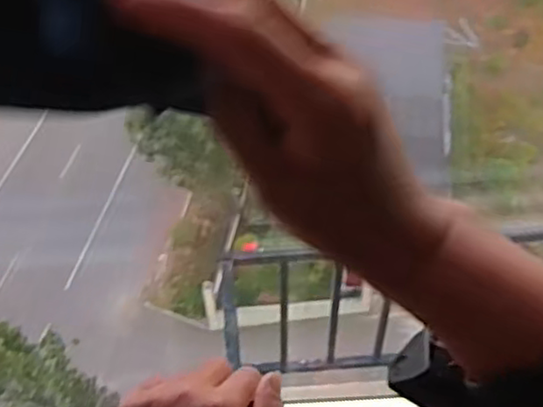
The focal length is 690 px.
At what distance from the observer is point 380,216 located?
0.281m

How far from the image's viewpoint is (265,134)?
26.2 cm

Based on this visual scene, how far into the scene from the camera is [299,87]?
0.821 ft

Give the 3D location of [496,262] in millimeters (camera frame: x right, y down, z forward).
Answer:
(92, 25, 292)

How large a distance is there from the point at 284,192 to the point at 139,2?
9.0cm

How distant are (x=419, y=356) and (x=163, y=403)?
15.5 cm

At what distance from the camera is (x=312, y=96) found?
0.826 feet

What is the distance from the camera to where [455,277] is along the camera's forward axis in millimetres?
290

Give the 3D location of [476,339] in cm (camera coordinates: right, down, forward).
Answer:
(8.6, 5.8, 29.8)

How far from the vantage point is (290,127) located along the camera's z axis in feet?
0.851

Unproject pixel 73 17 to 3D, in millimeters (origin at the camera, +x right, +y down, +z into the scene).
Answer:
(-65, -60, 225)

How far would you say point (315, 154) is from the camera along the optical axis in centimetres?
26.5

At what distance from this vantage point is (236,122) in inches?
10.40

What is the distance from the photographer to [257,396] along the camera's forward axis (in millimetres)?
415
